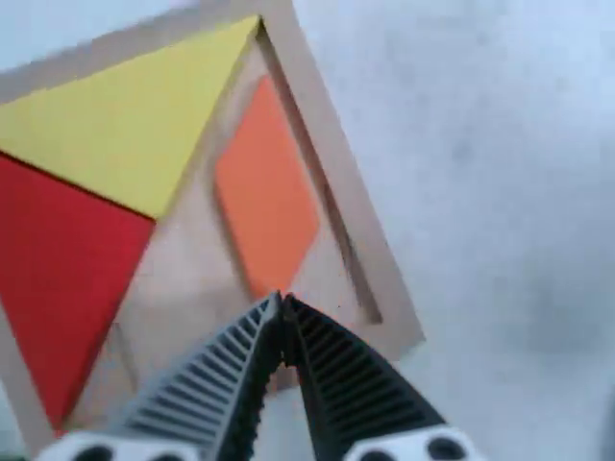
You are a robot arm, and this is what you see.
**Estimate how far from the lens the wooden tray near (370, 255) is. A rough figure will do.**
132 millimeters.

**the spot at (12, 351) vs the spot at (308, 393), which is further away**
The spot at (12, 351).

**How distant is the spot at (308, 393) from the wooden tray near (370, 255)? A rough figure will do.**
50 millimeters.

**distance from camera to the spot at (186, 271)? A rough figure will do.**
134 millimeters.

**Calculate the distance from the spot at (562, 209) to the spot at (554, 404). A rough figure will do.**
59 millimeters.

